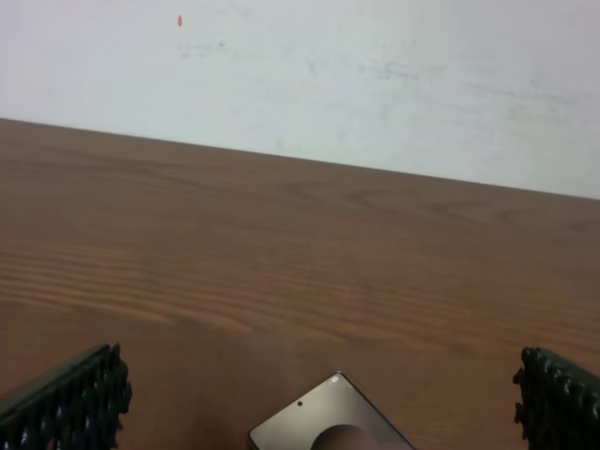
From the surface at <158, 189>, how far is the surface at <99, 256> (cm)?
13.4 cm
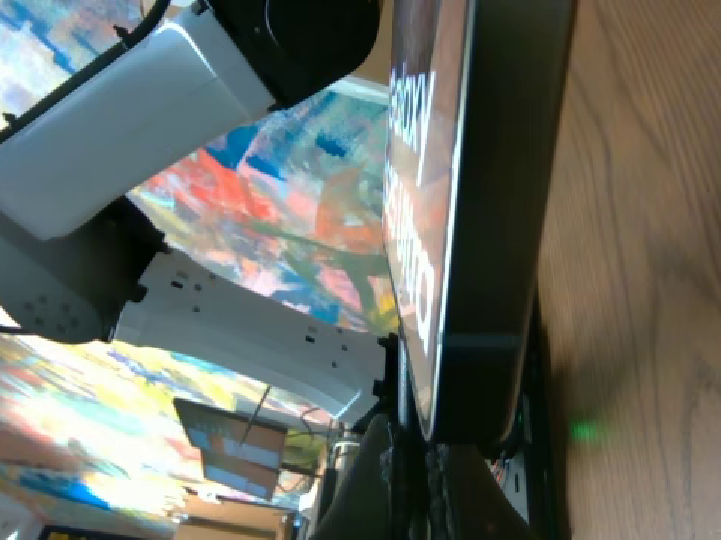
From the surface at <156, 221>, how far is the surface at <74, 233> (cm)?
92.5 cm
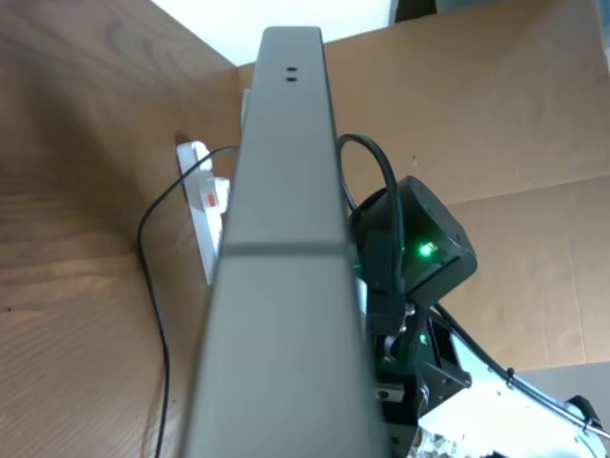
From the surface at <22, 138>, how far is the surface at <495, 134> (cm)?
87.6 cm
